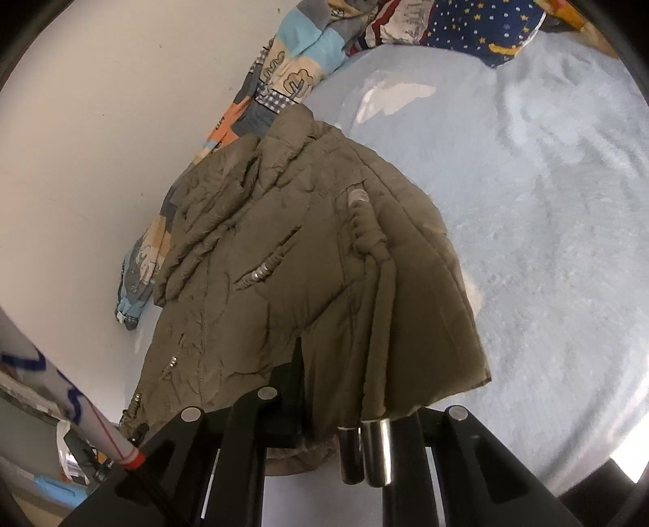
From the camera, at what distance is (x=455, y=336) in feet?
0.24

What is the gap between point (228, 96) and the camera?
844 mm

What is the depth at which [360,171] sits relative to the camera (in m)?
0.18

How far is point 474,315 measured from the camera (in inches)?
4.84

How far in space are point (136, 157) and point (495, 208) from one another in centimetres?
142.1

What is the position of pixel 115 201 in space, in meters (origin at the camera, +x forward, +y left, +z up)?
(1.012, 1.169, 0.447)

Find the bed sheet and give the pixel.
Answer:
(547, 223)

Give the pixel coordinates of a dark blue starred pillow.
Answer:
(482,28)

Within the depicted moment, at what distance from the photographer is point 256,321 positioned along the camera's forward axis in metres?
0.22

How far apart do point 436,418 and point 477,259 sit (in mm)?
105

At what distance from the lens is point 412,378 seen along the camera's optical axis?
73 mm

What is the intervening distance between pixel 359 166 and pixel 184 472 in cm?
21.6

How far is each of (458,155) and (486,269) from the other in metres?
0.11

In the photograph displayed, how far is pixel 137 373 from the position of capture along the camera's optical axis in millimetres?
650

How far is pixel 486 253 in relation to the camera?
12.9 cm

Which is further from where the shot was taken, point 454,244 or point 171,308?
point 171,308

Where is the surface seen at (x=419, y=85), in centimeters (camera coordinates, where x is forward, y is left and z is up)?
(25.0, -13.8, 27.3)

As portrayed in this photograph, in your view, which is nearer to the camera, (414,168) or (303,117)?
(414,168)

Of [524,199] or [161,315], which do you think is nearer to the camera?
[524,199]
